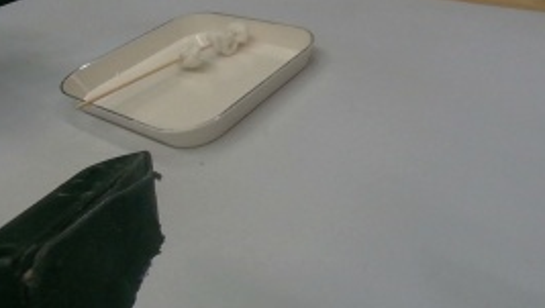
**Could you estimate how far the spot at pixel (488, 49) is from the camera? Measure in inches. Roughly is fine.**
13 in

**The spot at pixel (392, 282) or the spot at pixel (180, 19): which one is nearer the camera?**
the spot at pixel (392, 282)

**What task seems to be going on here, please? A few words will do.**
Picking up a skewer from a tray

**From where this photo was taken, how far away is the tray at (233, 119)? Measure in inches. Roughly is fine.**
11 in

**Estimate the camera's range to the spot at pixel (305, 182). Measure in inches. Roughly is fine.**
10 in

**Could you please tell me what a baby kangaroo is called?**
A joey

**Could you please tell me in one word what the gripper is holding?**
Nothing

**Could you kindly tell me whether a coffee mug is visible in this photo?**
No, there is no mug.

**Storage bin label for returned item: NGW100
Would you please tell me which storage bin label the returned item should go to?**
NGW100

